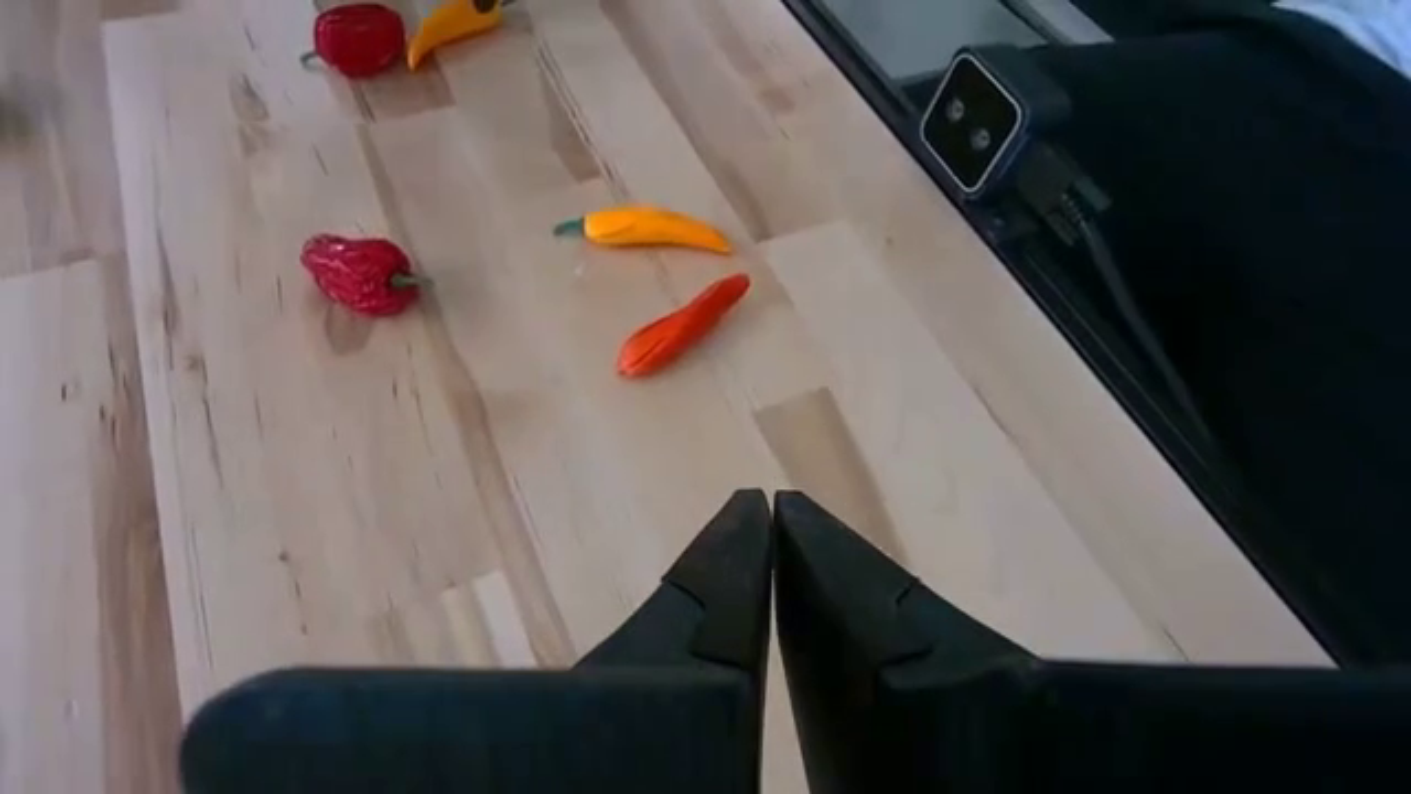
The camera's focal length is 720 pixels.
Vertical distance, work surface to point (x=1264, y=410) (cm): 0.0
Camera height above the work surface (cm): 21.5
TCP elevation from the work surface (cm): 11.2
